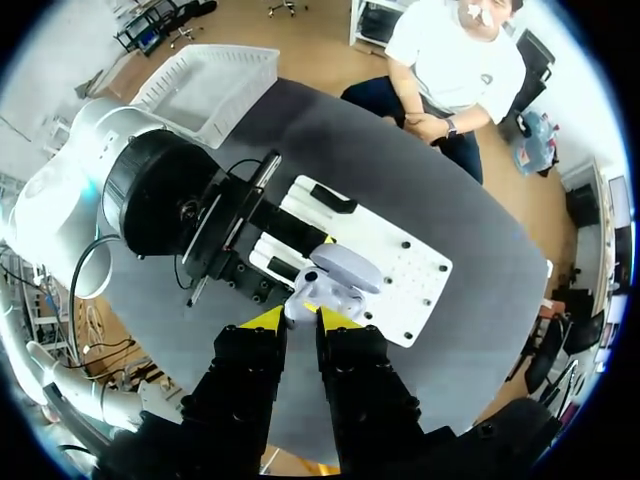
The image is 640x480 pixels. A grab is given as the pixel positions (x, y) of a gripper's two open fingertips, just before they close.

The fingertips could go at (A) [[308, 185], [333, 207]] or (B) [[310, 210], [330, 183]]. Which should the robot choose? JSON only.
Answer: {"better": "B", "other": "finger_hits_object"}

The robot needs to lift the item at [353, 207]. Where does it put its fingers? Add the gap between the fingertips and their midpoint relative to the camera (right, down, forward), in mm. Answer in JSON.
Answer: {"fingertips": [[326, 215], [338, 191]], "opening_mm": 43, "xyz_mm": [36, -45, 312]}

